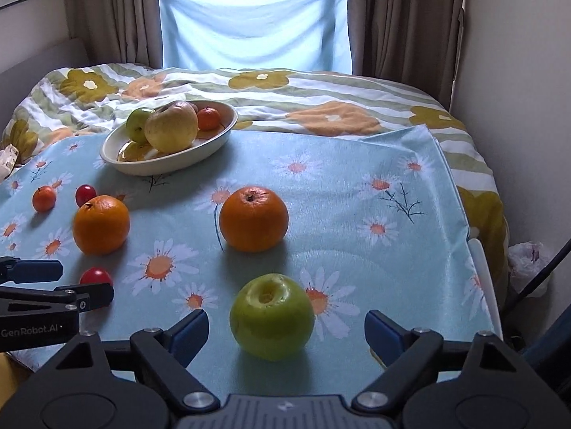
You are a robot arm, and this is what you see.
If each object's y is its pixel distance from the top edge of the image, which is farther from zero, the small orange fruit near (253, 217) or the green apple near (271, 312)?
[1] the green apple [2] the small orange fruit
[1]
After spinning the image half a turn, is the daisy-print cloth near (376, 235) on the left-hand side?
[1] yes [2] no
[1]
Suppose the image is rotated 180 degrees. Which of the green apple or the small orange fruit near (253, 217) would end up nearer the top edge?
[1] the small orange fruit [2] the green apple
[2]
